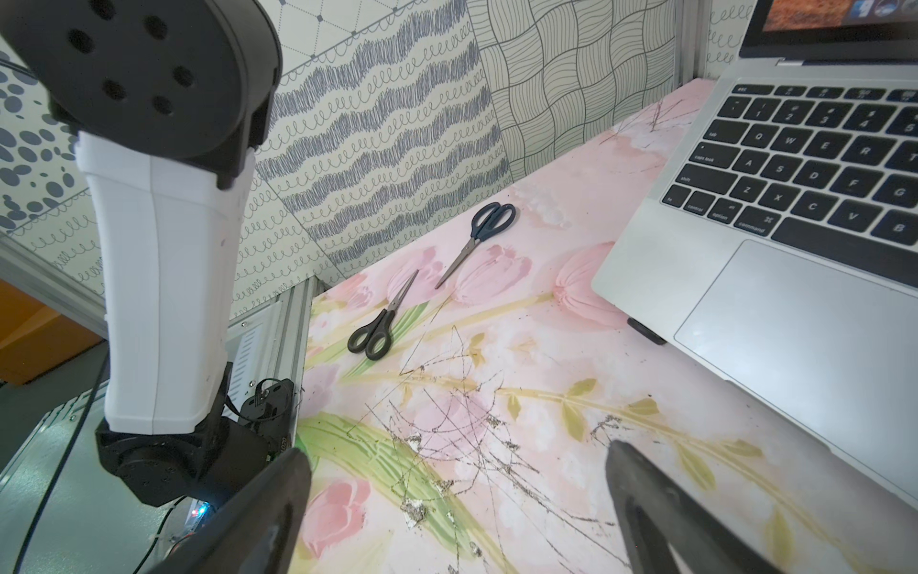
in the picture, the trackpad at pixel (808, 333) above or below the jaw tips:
above
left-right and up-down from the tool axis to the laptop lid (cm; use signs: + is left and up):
-26.0, +13.3
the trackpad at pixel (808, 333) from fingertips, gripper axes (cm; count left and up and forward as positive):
-22.1, -3.0, +10.6
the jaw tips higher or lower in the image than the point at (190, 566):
higher
